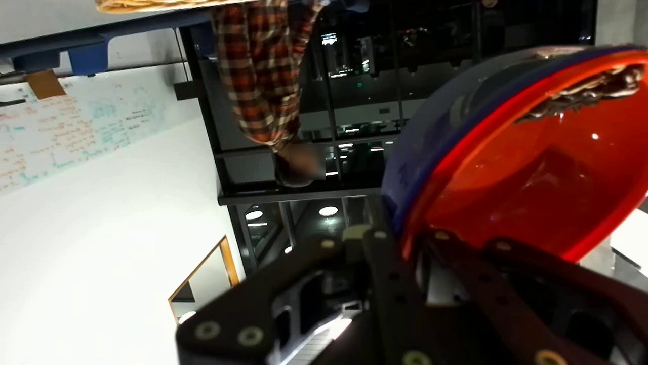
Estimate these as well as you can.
1. Depth-wise, the point at (355, 192) or the point at (522, 349): which comes first?
point at (522, 349)
2. how far is the point at (498, 180) from the point at (522, 349) in real life
I need it in feet. Just the number.
0.5
3. What distance is the point at (352, 87) from the camera at in feet? Just the number.
19.5
4. Tell me if the point at (479, 15) is beyond 10 ft from the camera. (Y/N)
Y
5. From where this photo was taken, how far away is the point at (321, 49) in feet? Just the number.
19.0
